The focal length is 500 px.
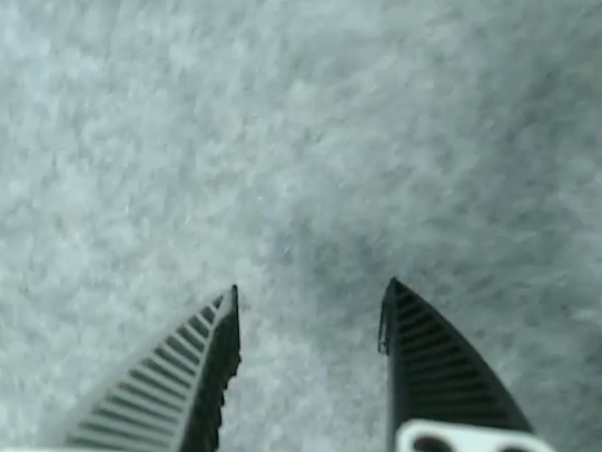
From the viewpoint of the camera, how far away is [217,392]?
103mm

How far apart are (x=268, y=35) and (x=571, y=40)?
8.5cm

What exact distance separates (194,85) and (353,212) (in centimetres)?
6.2

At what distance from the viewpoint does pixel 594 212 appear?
149 millimetres

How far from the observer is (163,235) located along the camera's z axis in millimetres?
160

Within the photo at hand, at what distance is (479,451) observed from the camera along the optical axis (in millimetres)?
70

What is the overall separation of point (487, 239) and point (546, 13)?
6.5 centimetres

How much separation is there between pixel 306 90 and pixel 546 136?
2.79 inches

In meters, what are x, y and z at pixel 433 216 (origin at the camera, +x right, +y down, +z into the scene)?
(0.040, -0.003, 0.153)

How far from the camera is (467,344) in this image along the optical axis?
3.88 inches

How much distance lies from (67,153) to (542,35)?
0.14 m

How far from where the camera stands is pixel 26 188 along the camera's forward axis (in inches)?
6.32

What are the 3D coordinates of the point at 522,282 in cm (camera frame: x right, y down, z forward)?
(6.7, 1.7, 15.5)

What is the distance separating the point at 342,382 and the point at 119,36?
12.9 cm

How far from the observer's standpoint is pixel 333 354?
16.2 cm

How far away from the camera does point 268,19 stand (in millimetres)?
147

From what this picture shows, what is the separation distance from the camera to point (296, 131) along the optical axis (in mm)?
150

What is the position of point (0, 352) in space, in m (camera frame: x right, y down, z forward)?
(-0.101, 0.043, 0.168)
